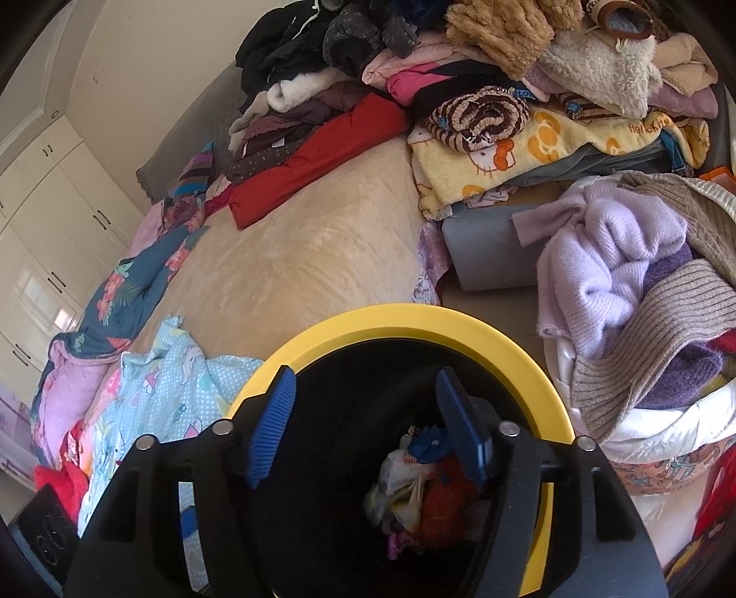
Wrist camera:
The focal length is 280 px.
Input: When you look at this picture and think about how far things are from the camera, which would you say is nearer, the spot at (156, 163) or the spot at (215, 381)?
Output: spot at (215, 381)
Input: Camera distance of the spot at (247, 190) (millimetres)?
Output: 625
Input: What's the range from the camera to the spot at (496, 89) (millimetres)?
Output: 364
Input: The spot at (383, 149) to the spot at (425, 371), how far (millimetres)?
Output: 543
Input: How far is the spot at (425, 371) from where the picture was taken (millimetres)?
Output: 218
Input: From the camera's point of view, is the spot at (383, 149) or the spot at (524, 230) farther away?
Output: spot at (383, 149)
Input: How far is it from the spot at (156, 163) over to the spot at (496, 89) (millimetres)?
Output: 2175
